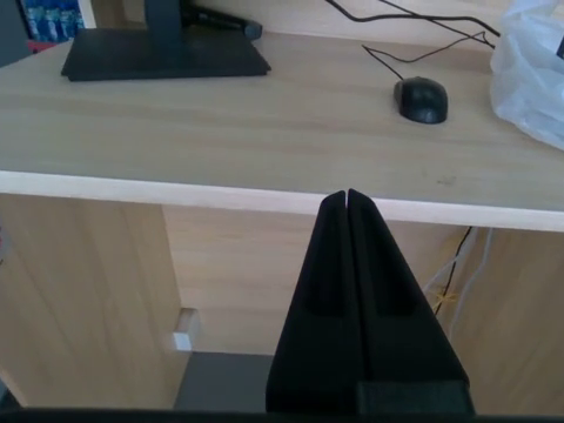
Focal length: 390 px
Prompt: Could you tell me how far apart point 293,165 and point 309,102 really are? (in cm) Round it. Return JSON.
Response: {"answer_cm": 14}

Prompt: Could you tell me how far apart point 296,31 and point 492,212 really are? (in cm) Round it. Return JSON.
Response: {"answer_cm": 50}

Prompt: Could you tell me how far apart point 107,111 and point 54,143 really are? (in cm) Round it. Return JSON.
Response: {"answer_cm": 7}

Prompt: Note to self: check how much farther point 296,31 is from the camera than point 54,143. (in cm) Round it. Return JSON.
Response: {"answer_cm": 32}

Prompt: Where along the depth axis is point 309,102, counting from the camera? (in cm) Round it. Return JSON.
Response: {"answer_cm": 42}

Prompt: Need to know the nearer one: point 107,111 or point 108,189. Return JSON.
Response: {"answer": "point 108,189"}

